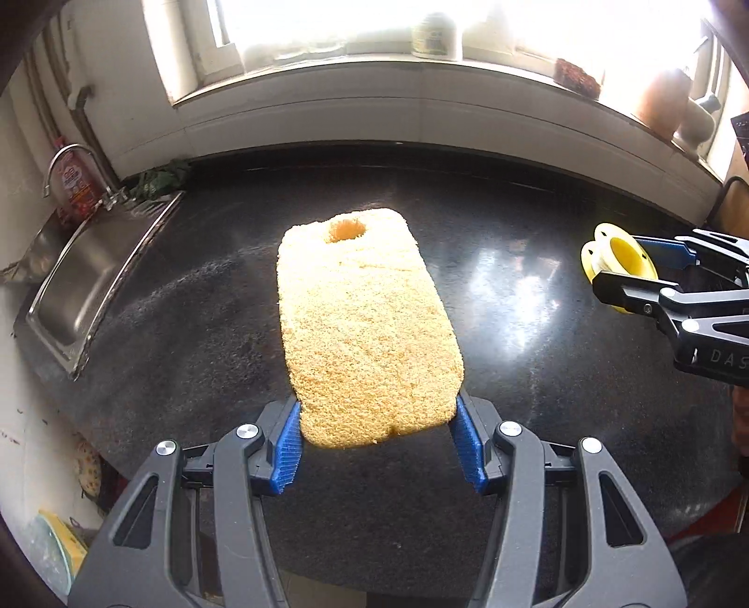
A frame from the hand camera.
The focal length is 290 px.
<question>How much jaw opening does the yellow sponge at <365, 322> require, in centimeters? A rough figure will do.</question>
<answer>6 cm</answer>
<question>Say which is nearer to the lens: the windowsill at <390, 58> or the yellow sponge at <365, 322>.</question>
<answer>the yellow sponge</answer>
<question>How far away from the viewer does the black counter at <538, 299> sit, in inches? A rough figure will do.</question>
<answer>11 in</answer>
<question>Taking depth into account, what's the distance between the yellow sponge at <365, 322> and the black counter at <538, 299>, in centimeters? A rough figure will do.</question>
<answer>24 cm</answer>
